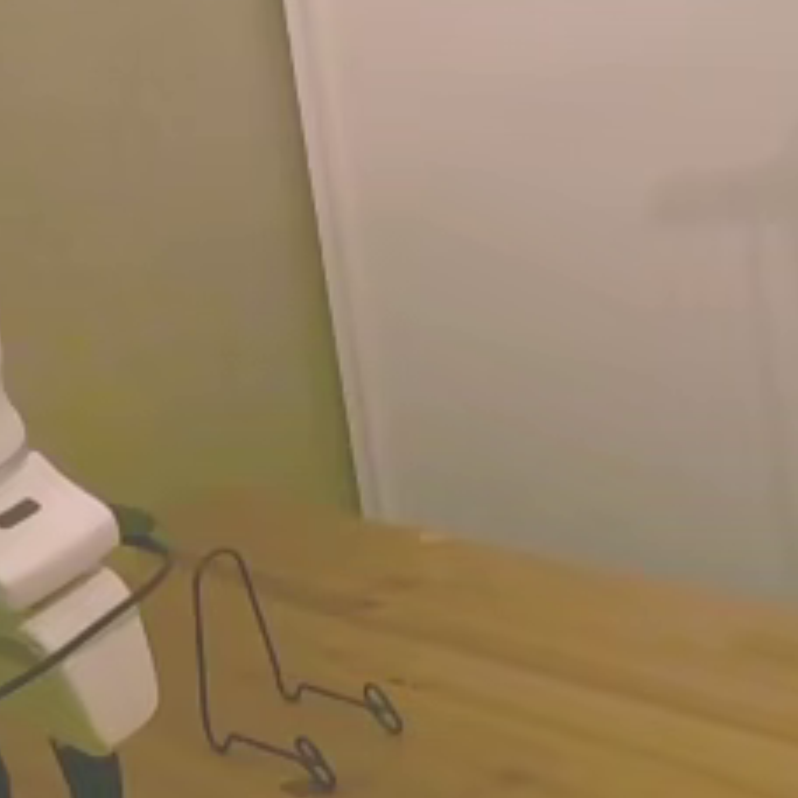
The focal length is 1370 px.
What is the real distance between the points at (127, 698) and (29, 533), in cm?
8.6
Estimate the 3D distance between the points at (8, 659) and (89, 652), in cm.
5.6
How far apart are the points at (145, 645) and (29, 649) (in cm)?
5.1
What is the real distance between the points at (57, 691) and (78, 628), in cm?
3.9
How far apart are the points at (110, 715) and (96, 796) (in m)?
0.08
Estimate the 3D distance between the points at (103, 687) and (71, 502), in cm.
8.2
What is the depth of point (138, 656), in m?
0.61
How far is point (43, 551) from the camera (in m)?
0.58
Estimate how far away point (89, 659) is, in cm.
58.8
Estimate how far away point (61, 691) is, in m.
0.60
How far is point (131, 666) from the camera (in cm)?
60.5
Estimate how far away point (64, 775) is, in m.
0.65
